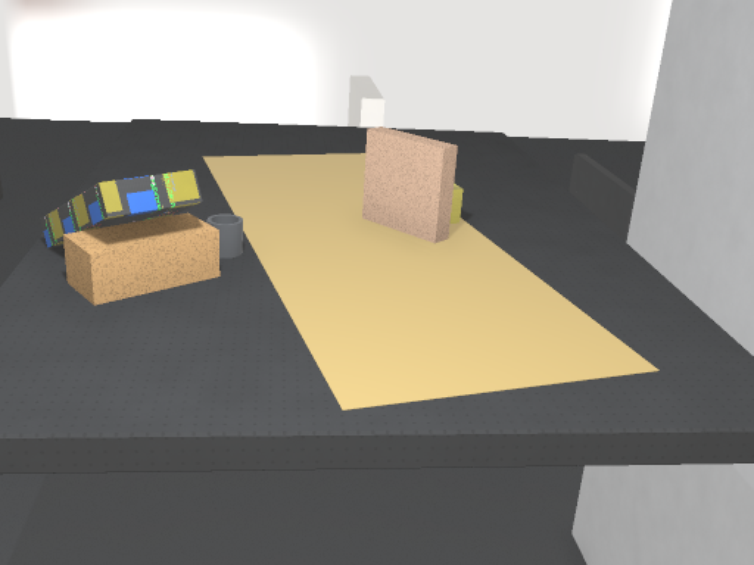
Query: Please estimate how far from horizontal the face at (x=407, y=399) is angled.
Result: 1 deg
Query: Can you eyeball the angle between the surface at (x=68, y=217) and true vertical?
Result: 0 deg
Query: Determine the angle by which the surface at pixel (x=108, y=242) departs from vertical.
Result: 90 deg
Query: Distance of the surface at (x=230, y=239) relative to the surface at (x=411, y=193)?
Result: 20.4 cm
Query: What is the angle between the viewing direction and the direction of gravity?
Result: 67 deg
